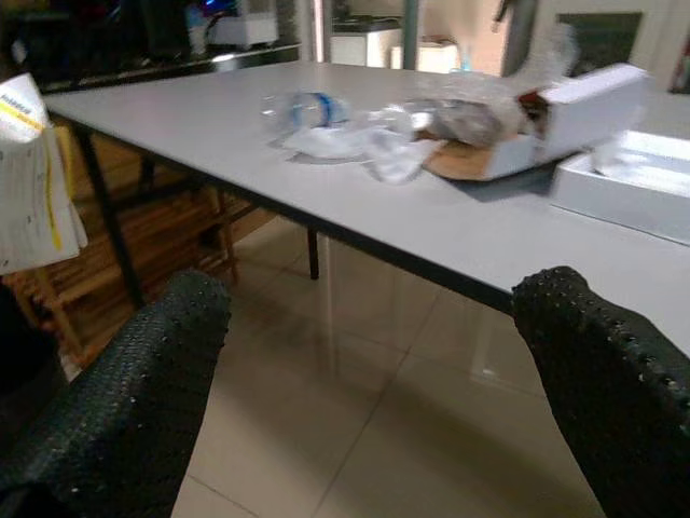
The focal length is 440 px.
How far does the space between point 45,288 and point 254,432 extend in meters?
0.545

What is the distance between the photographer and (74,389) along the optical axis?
2.41 inches

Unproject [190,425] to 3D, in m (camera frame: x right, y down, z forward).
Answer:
(-0.028, 0.032, 0.079)

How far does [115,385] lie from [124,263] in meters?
0.997

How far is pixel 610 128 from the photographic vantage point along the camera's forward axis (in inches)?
15.06

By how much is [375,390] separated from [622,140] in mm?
763

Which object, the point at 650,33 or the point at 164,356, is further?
the point at 650,33

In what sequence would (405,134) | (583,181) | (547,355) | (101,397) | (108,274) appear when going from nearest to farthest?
(101,397)
(547,355)
(583,181)
(405,134)
(108,274)

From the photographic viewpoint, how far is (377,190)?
391mm

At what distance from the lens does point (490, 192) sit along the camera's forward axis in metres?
0.374

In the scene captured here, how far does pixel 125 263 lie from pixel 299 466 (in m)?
0.570

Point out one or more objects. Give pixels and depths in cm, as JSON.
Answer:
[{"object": "open white carton", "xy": [588, 97], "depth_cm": 34.9}]

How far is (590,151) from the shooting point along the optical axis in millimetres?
384

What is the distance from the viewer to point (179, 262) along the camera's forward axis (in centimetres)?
133.1

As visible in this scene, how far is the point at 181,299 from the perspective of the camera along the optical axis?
7.8 cm

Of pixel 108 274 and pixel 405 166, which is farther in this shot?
pixel 108 274

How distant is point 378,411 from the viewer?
0.954m

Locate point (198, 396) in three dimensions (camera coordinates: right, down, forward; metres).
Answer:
(-0.028, 0.028, 0.083)
